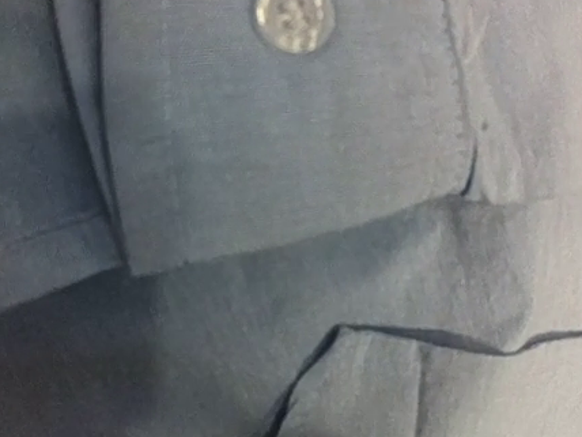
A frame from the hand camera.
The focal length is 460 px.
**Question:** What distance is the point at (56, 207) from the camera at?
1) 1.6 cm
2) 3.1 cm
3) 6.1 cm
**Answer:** 3

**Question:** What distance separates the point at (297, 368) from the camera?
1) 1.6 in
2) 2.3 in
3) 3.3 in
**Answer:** 3

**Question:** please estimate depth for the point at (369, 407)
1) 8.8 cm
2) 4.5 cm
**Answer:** 1

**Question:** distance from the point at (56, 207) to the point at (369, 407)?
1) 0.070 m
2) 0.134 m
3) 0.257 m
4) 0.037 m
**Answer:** 1

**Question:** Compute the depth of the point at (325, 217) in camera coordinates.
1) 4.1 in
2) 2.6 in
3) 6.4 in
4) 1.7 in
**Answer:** 2

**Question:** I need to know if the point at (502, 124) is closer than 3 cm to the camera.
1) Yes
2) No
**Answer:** 2

